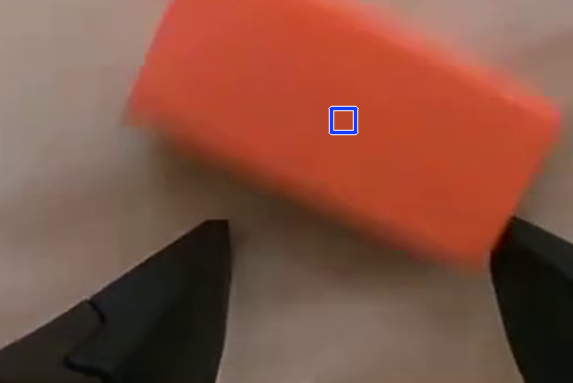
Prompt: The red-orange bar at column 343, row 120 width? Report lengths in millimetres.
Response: 29 mm

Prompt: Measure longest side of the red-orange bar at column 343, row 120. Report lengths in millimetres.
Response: 58 mm

